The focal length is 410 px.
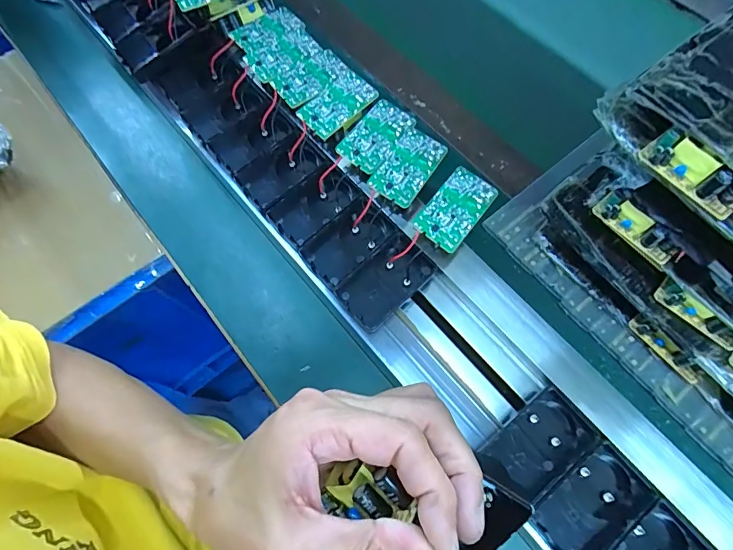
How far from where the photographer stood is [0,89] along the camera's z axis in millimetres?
500

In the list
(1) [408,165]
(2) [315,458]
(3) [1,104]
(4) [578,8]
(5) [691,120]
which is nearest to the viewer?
(2) [315,458]

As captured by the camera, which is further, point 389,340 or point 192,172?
point 192,172

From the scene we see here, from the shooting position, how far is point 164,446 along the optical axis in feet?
0.77

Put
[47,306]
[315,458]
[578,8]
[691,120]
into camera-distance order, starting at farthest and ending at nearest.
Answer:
[578,8]
[47,306]
[691,120]
[315,458]

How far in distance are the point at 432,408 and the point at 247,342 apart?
8.91 inches

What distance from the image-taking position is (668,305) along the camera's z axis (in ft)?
1.06

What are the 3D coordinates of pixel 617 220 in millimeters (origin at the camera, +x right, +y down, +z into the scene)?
(191, -42, 315)

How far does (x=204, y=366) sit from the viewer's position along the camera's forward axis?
2.278 feet

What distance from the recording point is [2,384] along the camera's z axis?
0.25 meters

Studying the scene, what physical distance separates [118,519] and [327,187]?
303 mm

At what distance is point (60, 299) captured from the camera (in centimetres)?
42.2

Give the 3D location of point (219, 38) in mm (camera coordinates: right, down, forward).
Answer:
(-136, -218, 381)

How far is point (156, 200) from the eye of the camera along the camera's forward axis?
43.6cm

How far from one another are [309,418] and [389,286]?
0.15 m

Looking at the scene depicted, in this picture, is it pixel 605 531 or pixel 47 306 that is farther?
pixel 47 306

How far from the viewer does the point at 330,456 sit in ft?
0.59

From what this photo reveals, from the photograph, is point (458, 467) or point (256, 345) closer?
point (458, 467)

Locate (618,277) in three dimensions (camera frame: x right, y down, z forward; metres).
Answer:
(0.204, 0.002, 0.335)

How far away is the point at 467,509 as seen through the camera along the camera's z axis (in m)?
0.17

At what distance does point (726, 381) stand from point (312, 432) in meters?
0.31

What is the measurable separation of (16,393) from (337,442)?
0.22m

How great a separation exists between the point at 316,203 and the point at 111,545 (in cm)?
30.4
